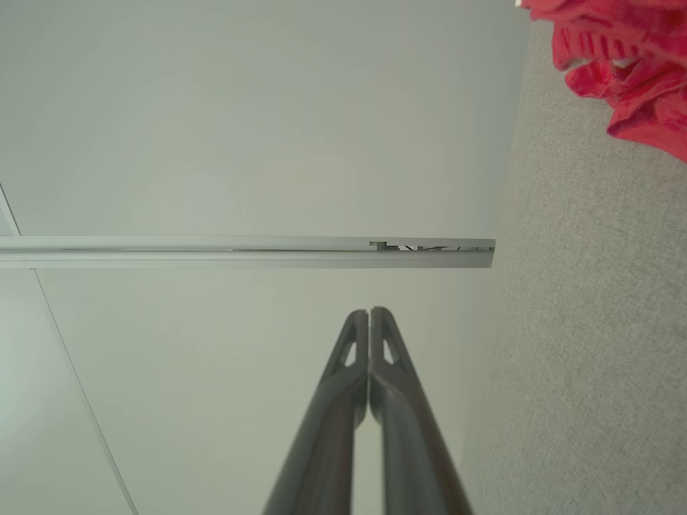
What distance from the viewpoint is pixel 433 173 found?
689mm

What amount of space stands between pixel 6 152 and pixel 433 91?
2.767ft

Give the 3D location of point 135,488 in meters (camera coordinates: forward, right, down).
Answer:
(1.036, -0.636, 0.705)

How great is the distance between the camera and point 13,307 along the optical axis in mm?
860

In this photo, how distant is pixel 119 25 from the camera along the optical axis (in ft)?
2.105

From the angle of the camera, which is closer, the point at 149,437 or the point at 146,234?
the point at 146,234

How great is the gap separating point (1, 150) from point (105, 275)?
306 mm

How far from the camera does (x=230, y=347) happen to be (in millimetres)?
849

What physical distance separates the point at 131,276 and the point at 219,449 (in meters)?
0.532

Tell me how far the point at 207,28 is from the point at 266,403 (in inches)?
31.88

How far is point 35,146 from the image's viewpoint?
72.4 centimetres

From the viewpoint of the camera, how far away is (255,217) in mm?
739

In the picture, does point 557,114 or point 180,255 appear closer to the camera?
point 557,114

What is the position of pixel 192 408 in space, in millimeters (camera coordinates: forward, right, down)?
(919, -398, 399)

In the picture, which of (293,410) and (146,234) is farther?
(293,410)

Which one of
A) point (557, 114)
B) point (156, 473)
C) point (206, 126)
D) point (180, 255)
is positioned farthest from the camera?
point (156, 473)

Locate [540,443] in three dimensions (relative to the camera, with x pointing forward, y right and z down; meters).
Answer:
(0.248, 0.149, 0.141)

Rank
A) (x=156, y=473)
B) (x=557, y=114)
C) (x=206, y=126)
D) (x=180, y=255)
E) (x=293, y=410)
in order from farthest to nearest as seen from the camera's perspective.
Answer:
(x=156, y=473), (x=293, y=410), (x=180, y=255), (x=206, y=126), (x=557, y=114)

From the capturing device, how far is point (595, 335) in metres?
0.194

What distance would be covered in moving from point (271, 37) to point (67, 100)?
0.404m

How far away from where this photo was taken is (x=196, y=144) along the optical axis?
0.700 meters

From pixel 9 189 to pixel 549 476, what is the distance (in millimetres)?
1038

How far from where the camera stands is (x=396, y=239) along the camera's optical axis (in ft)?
2.418
